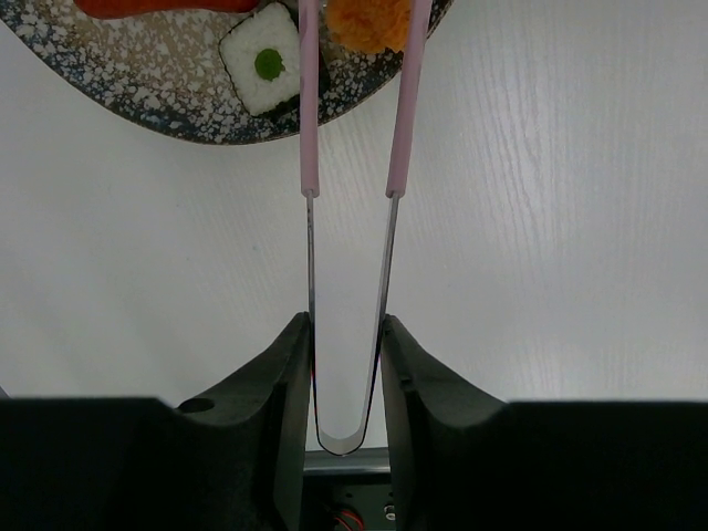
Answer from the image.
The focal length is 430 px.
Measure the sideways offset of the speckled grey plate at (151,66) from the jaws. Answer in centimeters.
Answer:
11.0 left
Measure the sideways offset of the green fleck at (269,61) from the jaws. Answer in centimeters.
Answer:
3.9 left
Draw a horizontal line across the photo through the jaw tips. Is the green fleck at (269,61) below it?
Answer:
no
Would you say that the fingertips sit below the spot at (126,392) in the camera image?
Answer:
no
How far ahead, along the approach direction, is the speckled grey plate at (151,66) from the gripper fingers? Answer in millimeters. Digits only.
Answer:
151
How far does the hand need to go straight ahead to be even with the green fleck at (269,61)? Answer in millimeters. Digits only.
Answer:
122
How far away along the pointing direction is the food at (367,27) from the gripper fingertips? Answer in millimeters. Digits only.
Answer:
118
